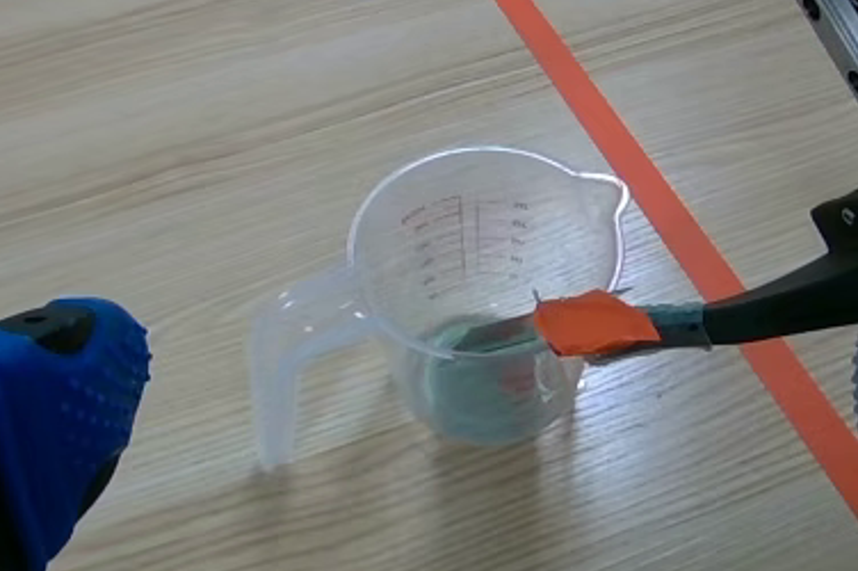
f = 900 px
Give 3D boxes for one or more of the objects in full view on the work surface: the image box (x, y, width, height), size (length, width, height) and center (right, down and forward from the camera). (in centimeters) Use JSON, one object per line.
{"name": "clear plastic measuring cup", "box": [249, 146, 379, 322], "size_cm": [14.3, 7.9, 8.3], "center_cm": [-0.2, 1.0, 34.3]}

